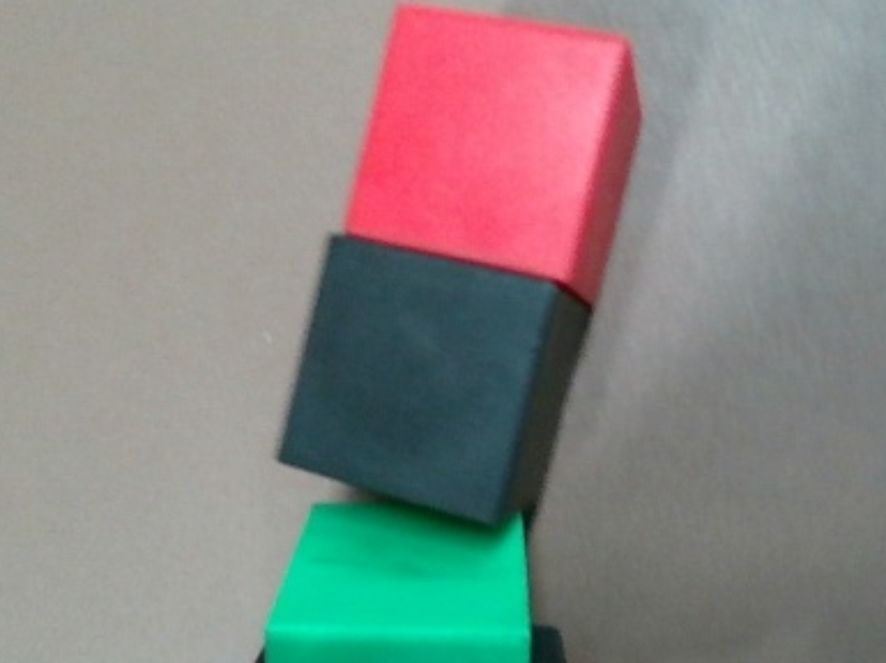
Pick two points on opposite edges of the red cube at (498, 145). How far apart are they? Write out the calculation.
Physical span ~ 3.7 cm
Endpoints: (471, 261), (528, 24)
Span in the image = sqrt((528 - 471)**2 + (261 - 24)**2) = 244 px
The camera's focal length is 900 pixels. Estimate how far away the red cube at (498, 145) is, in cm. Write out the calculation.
Depth = focal length * physical span / span in the image = 900 * 3.7 / 244 = 13.6 cm
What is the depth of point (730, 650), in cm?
15.7
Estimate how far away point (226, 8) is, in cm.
18.6
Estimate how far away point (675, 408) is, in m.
0.16
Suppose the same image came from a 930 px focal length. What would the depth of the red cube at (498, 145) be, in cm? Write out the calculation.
Depth = focal length * physical span / span in the image = 930 * 3.7 / 244 = 14.1 cm
